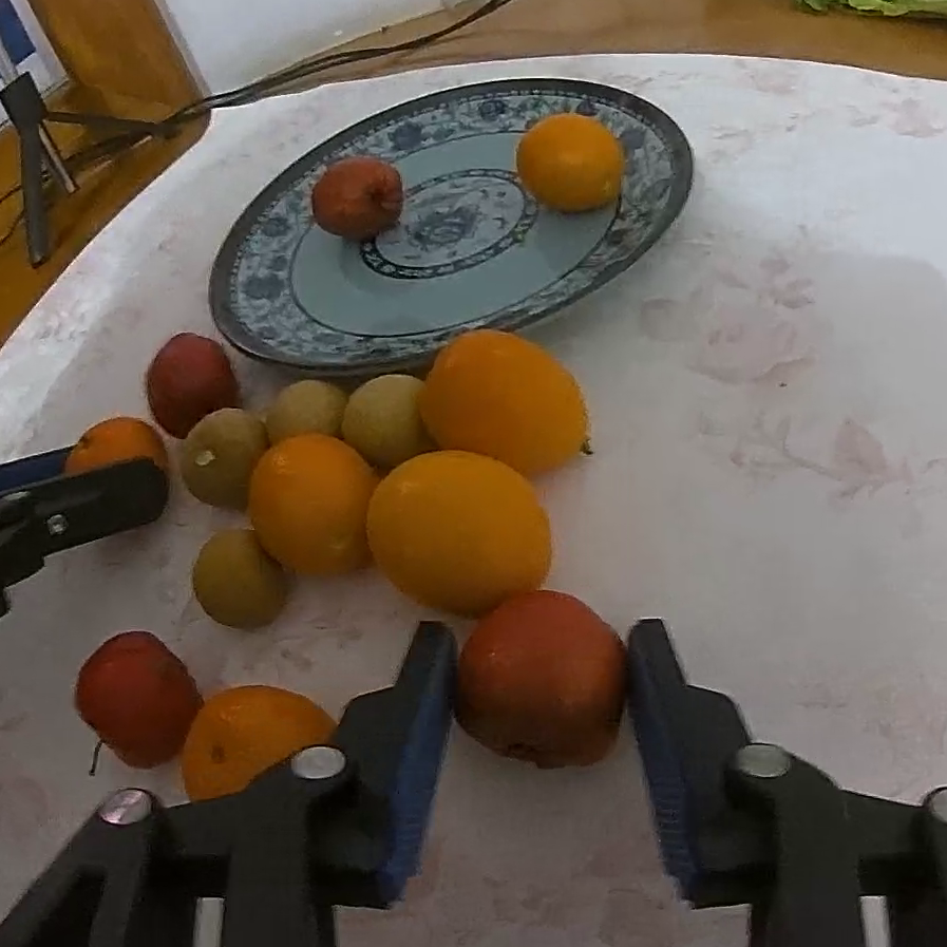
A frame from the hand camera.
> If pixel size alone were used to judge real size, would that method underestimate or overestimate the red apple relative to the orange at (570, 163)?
overestimate
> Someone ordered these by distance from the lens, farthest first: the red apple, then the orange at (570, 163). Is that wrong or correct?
wrong
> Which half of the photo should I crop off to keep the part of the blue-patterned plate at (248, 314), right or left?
right
